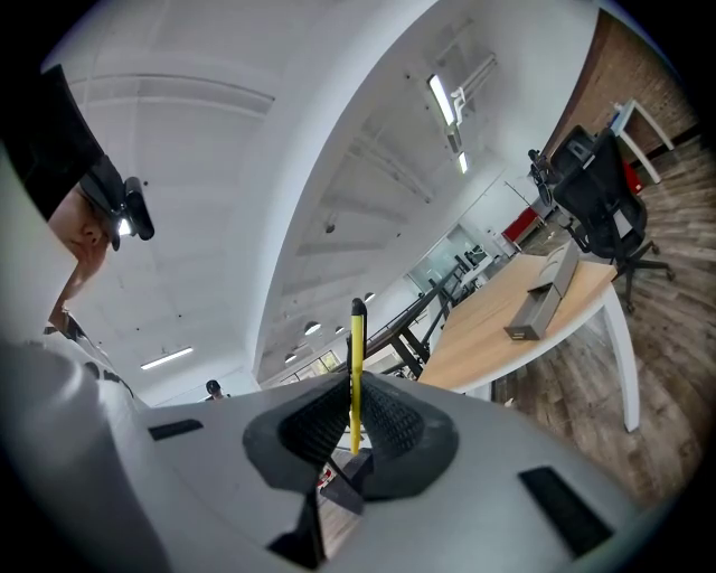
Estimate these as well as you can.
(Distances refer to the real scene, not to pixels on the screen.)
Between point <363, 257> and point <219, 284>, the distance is 4.655 m.
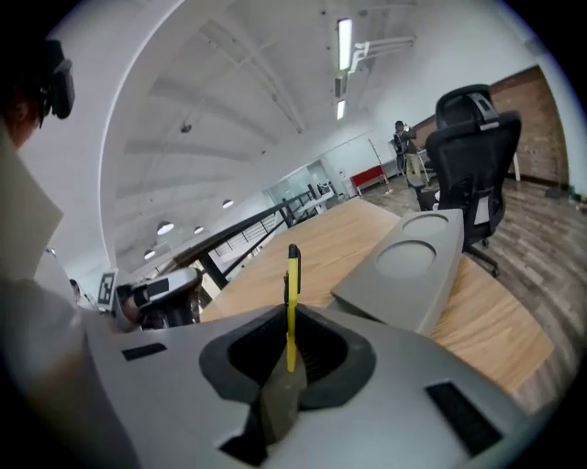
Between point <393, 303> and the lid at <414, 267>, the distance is 0.059 m.
